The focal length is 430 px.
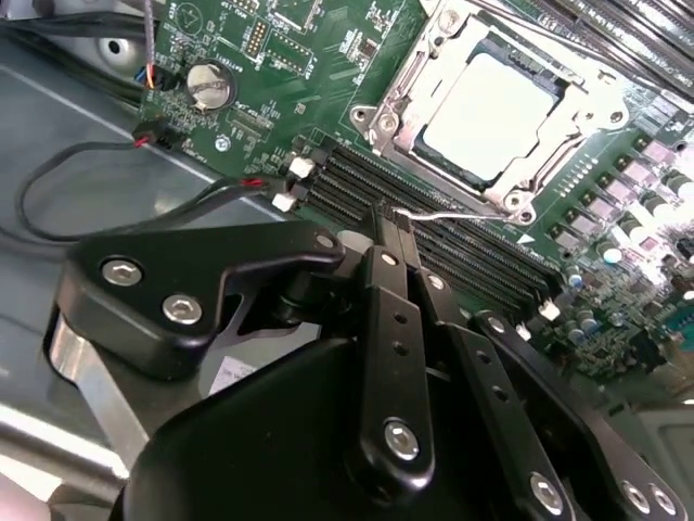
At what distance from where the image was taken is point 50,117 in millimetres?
193

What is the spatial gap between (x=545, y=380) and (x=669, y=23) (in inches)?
5.84

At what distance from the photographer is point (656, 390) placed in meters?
0.226

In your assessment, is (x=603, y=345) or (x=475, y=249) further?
(x=603, y=345)

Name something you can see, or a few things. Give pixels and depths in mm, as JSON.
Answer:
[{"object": "thin silver locking lever", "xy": [461, 217], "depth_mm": 211}, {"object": "silvery cpu cover", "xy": [407, 81], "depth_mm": 179}]

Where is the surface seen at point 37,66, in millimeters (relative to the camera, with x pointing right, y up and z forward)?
(-153, 95, 211)

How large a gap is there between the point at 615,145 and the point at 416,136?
87 millimetres

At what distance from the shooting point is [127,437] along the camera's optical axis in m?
0.064

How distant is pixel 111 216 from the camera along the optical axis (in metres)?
0.171

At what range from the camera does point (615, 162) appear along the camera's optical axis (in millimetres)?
190

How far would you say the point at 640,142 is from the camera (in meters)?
0.183

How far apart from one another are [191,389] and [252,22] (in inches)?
6.50

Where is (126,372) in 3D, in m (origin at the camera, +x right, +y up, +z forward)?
(-0.035, -0.018, 0.068)

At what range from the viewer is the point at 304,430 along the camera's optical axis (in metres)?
0.067

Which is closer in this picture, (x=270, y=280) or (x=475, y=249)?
(x=270, y=280)

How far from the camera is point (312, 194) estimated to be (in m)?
0.217

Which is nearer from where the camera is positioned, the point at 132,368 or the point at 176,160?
the point at 132,368

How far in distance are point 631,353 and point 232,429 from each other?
10.01 inches
